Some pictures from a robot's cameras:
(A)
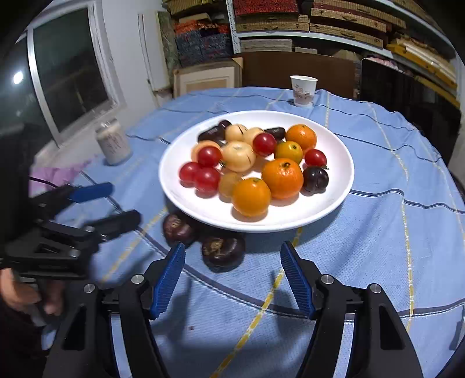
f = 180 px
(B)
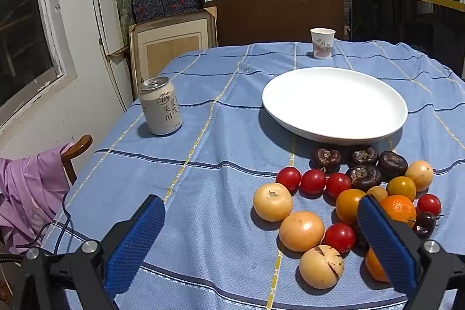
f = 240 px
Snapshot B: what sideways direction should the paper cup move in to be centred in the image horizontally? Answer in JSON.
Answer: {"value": "left"}
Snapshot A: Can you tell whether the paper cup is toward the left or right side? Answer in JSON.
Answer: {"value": "right"}
